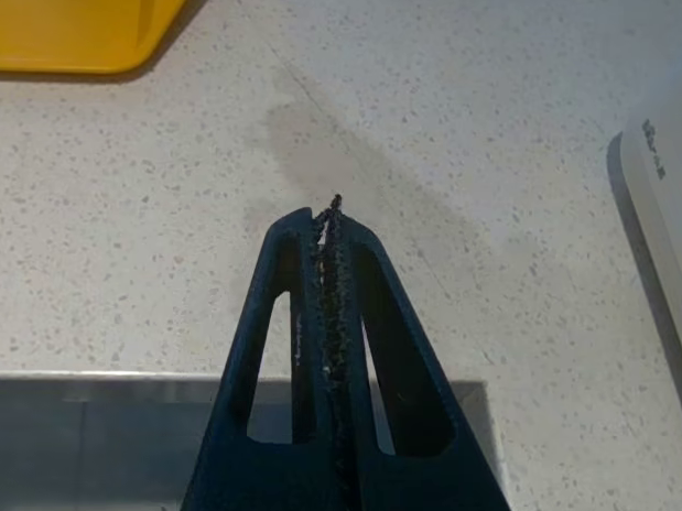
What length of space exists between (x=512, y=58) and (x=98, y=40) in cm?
25.2

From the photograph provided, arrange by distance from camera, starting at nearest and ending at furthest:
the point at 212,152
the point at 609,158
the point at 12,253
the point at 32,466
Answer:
the point at 12,253
the point at 212,152
the point at 609,158
the point at 32,466

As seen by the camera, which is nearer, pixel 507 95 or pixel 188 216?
pixel 188 216

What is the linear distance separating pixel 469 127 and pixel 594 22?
13.2 centimetres

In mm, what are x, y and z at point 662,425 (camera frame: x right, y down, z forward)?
(152, 82, 360)

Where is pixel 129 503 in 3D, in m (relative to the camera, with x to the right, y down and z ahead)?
(-0.336, 0.394, 1.082)

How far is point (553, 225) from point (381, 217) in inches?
3.72

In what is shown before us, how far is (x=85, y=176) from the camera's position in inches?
14.17

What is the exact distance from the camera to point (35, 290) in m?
0.326

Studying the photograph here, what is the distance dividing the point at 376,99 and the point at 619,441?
0.726 feet

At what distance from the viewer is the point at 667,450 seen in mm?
354

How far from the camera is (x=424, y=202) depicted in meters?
0.394

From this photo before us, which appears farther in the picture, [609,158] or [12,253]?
[609,158]

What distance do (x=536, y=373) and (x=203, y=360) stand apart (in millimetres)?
161

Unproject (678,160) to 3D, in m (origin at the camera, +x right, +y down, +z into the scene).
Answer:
(0.156, -0.045, 0.358)

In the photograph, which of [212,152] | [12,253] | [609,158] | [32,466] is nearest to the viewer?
[12,253]

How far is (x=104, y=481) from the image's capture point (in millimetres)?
1086

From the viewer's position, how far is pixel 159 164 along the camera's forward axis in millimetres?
372

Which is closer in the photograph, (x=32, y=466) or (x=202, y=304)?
(x=202, y=304)

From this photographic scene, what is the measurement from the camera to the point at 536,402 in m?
0.352

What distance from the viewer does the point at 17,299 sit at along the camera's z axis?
12.67 inches

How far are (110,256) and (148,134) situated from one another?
7.7cm

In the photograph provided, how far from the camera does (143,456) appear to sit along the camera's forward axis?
111.9 cm
